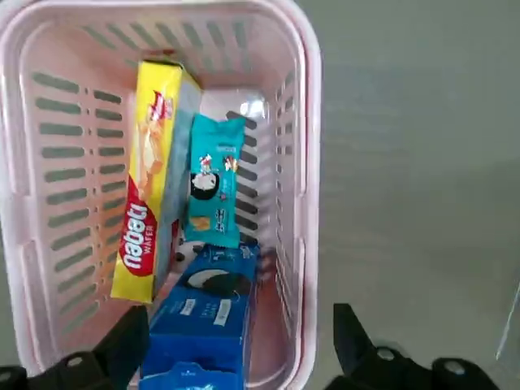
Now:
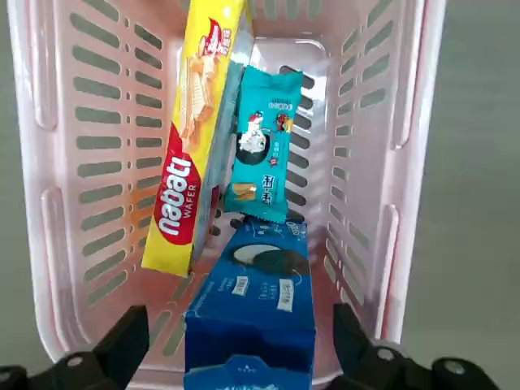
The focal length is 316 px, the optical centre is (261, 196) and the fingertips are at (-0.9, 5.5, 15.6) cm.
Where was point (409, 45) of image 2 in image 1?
[300, 120]
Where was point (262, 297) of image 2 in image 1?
[203, 315]
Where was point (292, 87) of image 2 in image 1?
[236, 131]
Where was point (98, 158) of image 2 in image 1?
[67, 209]
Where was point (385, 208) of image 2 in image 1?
[296, 240]
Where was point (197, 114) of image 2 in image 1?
[149, 168]
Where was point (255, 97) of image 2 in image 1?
[204, 142]
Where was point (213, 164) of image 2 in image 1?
[168, 205]
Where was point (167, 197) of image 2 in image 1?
[129, 237]
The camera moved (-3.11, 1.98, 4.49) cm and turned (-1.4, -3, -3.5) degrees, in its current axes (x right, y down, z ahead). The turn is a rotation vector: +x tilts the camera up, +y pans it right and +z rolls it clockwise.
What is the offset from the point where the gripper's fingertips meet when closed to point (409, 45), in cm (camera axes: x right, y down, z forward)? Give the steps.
Same point in image 1: (300, 120)
Lens distortion: small
With the camera's turn undone = (300, 120) rotated by (1.4, 3, 3.5) degrees = (322, 114)
Shift in x = 322 - 409 = -87 px
Pixels from centre = 322 - 261 = 61 px
Depth = (focal length × move right - pixels from centre × move ahead) / shift = (316 × (-3.11) - 61 × 4.49) / (-87) = (-982.76 - 273.89) / (-87) = -1256.65 / (-87) = 14.4 cm
Right of the camera = (x - centre x) × depth / focal length = (409 - 261) × 14.4 / 316 = 6.7 cm
Down from the camera = (y - centre y) × depth / focal length = (45 - 196) × 14.4 / 316 = -6.9 cm
Offset = (right, down, depth) - fingertips = (6.7, -6.9, 14.4) - (-0.9, 5.5, 15.6) = (7.6, -12.4, -1.2) cm
If I closed now, would that point be between the fingertips? no
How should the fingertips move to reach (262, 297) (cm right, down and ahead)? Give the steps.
Same point in image 1: (203, 315)
Lens distortion: small
With the camera's turn undone = (203, 315) rotated by (1.4, 3, 3.5) degrees = (214, 302)
Shift in x = 214 - 262 = -48 px
Pixels from centre = 214 - 261 = -47 px
Depth = (focal length × move right - pixels from centre × move ahead) / shift = (316 × (-3.11) - (-47) × 4.49) / (-48) = (-982.76 - (-211.03)) / (-48) = -771.73 / (-48) = 16.1 cm
Right of the camera = (x - centre x) × depth / focal length = (262 - 261) × 16.1 / 316 = 0.1 cm
Down from the camera = (y - centre y) × depth / focal length = (297 - 196) × 16.1 / 316 = 5.1 cm
Offset = (right, down, depth) - fingertips = (0.1, 5.1, 16.1) - (-0.9, 5.5, 15.6) = (1.0, -0.4, 0.5) cm
If I closed now, would that point be between the fingertips? maybe
